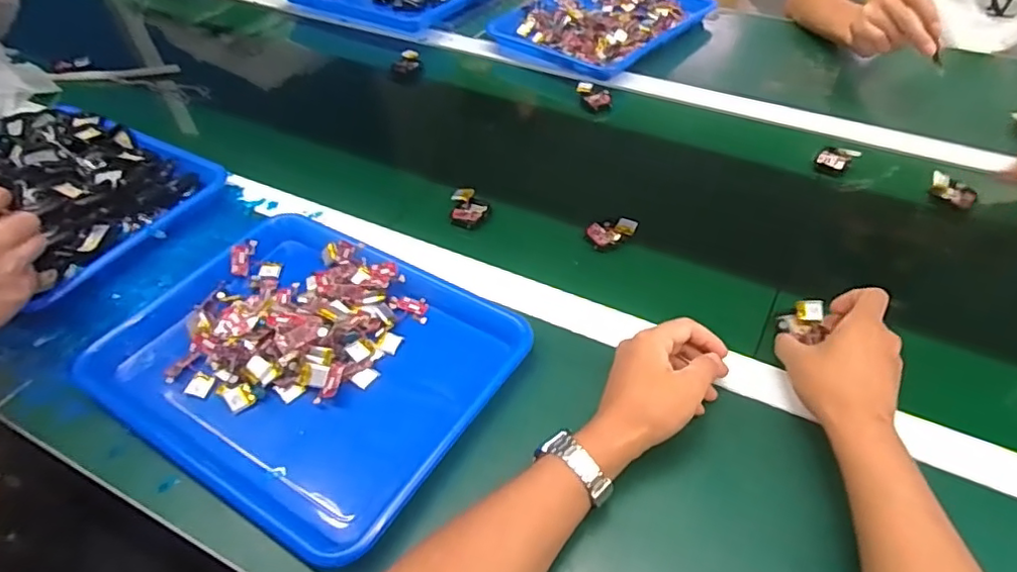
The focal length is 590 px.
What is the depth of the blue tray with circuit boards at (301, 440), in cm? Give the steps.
Edges: (105, 333), (371, 547)
True span ≈ 30.4 cm
Span in the image = √((371 - 105)² + (547 - 333)²) = 341 px
Depth = focal length · true span / span in the image = 590 · 30.4 / 341 = 52.6 cm
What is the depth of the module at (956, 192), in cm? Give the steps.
Edges: (931, 180), (977, 201)
True span ≈ 5.7 cm
Span in the image = √((977 - 931)² + (201 - 180)²) = 51 px
Depth = focal length · true span / span in the image = 590 · 5.7 / 51 = 65.9 cm
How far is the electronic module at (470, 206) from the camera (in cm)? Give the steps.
Edges: (470, 188), (470, 229)
True span ≈ 4.7 cm
Span in the image = 229 - 188 = 41 px
Depth = focal length · true span / span in the image = 590 · 4.7 / 41 = 67.6 cm
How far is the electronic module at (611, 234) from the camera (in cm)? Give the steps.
Edges: (584, 234), (638, 225)
True span ≈ 5.9 cm
Span in the image = √((638 - 584)² + (234 - 225)²) = 55 px
Depth = focal length · true span / span in the image = 590 · 5.9 / 55 = 63.3 cm
